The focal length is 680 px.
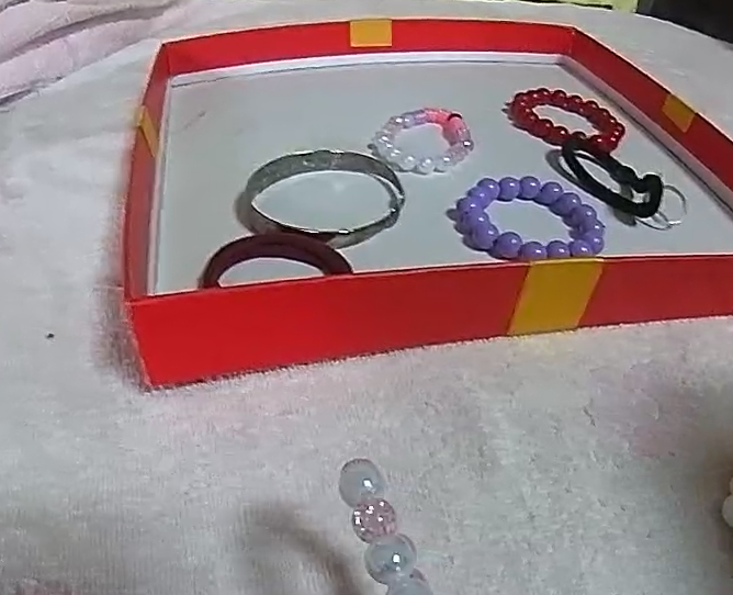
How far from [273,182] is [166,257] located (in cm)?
6.2

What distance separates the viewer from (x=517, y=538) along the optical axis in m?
0.156

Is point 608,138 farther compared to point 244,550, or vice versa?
point 608,138

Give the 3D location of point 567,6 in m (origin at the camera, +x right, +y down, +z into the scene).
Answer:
(0.206, -0.329, 0.669)

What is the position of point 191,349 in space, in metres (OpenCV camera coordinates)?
(-0.050, 0.013, 0.187)

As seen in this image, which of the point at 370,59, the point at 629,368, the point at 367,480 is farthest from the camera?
the point at 370,59

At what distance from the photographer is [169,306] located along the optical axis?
6.92 inches

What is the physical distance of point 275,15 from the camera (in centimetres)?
55.9

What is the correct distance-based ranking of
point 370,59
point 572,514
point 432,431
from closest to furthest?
point 572,514, point 432,431, point 370,59

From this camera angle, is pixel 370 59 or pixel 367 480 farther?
pixel 370 59

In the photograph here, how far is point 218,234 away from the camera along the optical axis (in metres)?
0.251

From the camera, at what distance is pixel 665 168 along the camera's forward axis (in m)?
0.318

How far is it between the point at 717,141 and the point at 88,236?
0.966ft

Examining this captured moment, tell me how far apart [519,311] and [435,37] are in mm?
271

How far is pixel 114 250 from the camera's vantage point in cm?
25.9

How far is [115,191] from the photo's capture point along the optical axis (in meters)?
0.295

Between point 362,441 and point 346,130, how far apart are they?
0.187m

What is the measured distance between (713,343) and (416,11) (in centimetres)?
45.9

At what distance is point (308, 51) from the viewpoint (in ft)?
1.316

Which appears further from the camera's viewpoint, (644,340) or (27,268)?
(27,268)

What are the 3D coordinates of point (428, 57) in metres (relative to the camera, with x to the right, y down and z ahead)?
(0.036, -0.155, 0.412)

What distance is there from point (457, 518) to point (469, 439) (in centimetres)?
2.6

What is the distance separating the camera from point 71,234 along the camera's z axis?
0.268m
